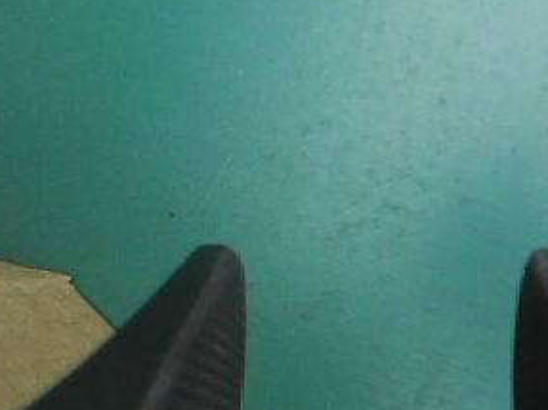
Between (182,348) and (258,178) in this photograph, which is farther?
(258,178)

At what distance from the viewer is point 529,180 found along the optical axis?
262 mm

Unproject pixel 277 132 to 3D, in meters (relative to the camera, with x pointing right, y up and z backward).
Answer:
(0.001, 0.021, -0.280)

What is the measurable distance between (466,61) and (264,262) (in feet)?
0.272

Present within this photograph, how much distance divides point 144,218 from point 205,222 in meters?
0.019

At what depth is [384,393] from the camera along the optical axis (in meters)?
0.273

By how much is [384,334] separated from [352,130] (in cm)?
5.8

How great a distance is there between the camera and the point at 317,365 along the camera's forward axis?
0.278 metres

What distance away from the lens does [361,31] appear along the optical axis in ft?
0.896

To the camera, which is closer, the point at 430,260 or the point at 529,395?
the point at 529,395

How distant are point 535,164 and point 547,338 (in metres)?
0.166

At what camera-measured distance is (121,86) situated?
29.2 centimetres

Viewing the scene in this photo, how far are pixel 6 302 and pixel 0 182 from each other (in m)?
0.061

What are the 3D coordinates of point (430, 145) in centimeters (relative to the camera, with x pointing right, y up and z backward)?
(4.5, 1.7, -26.8)

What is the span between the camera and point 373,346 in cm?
27.4

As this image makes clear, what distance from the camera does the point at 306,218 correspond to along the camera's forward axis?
278 millimetres

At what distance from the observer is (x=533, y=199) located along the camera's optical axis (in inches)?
10.29

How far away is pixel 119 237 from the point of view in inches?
11.53

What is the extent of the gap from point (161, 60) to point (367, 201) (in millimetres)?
77

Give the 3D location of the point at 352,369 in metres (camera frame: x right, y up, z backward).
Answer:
(0.022, -0.046, -0.275)
